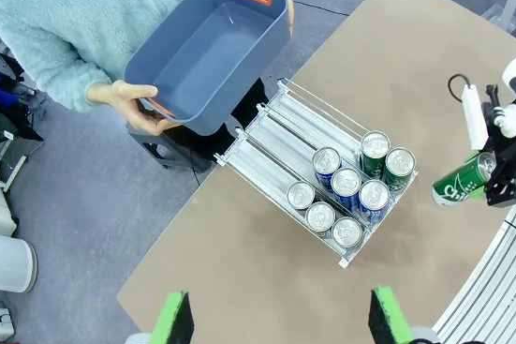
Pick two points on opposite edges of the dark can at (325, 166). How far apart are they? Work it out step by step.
True size ≈ 4.5 cm
Edges: (311, 161), (335, 171)
Size in pixels = √((335 - 311)² + (171 - 161)²) = 26 px
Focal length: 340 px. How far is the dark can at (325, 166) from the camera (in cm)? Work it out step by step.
Depth = focal length × true size / size in pixels = 340 × 4.5 / 26 = 58.8 cm
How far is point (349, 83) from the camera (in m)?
0.763
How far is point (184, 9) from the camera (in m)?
0.576
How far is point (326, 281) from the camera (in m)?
0.664
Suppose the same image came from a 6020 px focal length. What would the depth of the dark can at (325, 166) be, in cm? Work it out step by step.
Depth = focal length × true size / size in pixels = 6020 × 4.5 / 26 = 1041.9 cm
